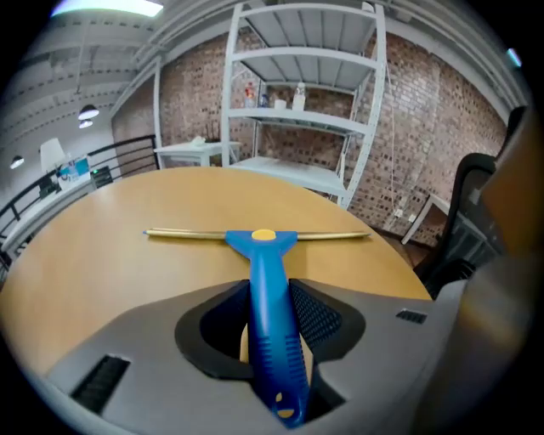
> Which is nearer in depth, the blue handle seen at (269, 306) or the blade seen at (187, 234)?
The blue handle
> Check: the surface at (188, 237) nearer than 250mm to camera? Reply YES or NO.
YES
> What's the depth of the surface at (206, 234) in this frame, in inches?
Approx. 6.6in
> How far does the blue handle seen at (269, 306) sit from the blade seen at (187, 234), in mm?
Approx. 146mm
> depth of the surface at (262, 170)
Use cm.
Approx. 100.2cm
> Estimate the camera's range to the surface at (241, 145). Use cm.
Approx. 158.2cm
